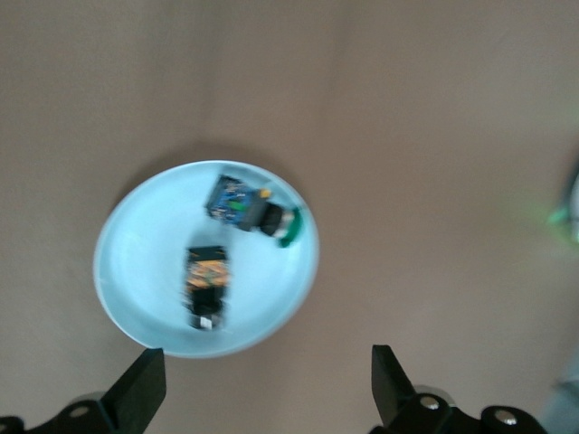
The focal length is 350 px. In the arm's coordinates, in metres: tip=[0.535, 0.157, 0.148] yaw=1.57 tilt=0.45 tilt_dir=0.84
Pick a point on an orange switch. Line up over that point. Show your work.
Orange switch: pixel (205, 287)
Going straight down, the gripper lands at: (216, 227)
Offset right in the picture ~ -0.018 m
Offset up in the picture ~ -0.041 m
Picture right, in the arm's axes = (cos(yaw), sin(yaw)) = (cos(1.57), sin(1.57)) = (0.001, 1.000)
Picture up, in the arm's axes = (-sin(yaw), cos(yaw)) = (-1.000, 0.001)
Move = offset right * picture right + offset up * picture up = -0.018 * (0.001, 1.000) + (-0.041) * (-1.000, 0.001) = (0.041, -0.018) m
Goal = tip + move = (0.535, 0.157) + (0.041, -0.018) = (0.576, 0.139) m
Length of the move = sqrt(0.041**2 + (-0.018)**2) = 0.045 m
Lined up before moving (within 0.02 m)? 0.045 >= 0.02, so no
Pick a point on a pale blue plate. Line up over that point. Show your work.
Pale blue plate: pixel (145, 262)
Going straight down, the gripper lands at: (216, 227)
Offset right in the picture ~ -0.063 m
Offset up in the picture ~ -0.022 m
Picture right, in the arm's axes = (cos(yaw), sin(yaw)) = (cos(1.57), sin(1.57)) = (0.001, 1.000)
Picture up, in the arm's axes = (-sin(yaw), cos(yaw)) = (-1.000, 0.001)
Move = offset right * picture right + offset up * picture up = -0.063 * (0.001, 1.000) + (-0.022) * (-1.000, 0.001) = (0.022, -0.063) m
Goal = tip + move = (0.535, 0.157) + (0.022, -0.063) = (0.557, 0.094) m
Length of the move = sqrt(0.022**2 + (-0.063)**2) = 0.067 m
Lined up before moving (within 0.02 m)? 0.067 >= 0.02, so no
